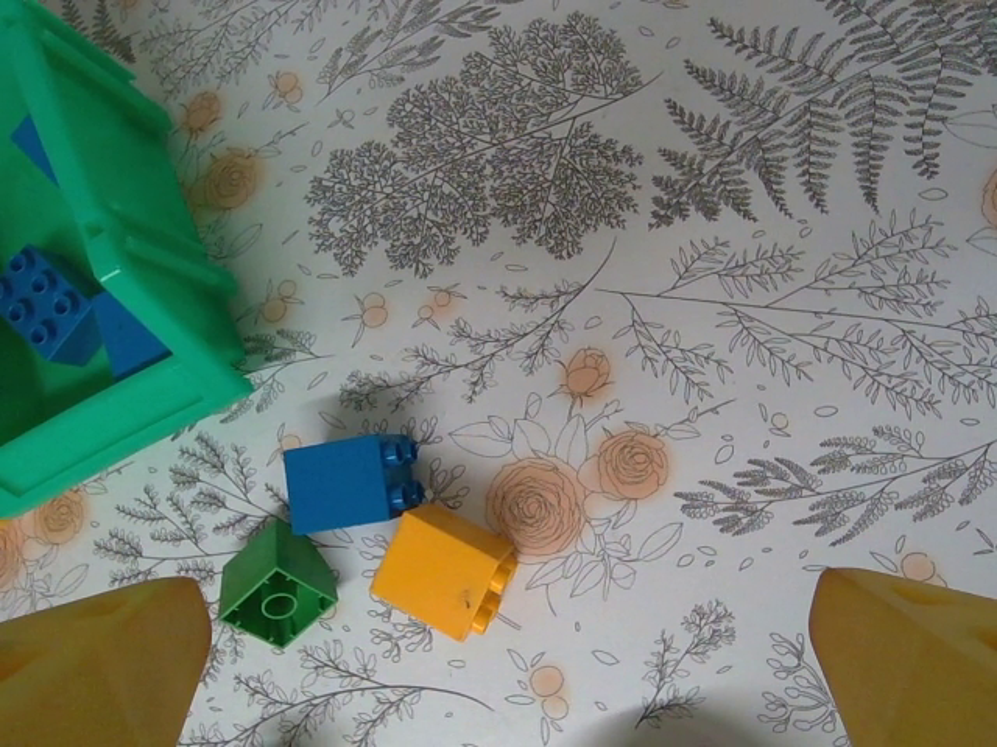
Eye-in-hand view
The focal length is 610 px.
Prompt: Which side of the image, left or right, is nearer to the green lego at x=278, y=584?
Response: Left.

Prompt: To crop this photo so the orange lego at x=444, y=571 is cut out but the green lego at x=278, y=584 stays in, which side should be trimmed: left or right?
Response: Right.

